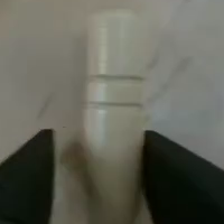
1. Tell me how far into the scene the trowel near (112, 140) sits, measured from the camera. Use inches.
3.9 inches
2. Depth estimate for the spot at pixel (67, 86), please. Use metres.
0.117 metres
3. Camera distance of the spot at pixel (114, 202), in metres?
0.100 metres
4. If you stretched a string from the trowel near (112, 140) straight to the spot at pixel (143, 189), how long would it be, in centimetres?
1.7 centimetres
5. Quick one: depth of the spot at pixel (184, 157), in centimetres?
8.9 centimetres
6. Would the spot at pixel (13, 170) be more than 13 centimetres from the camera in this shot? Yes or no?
no
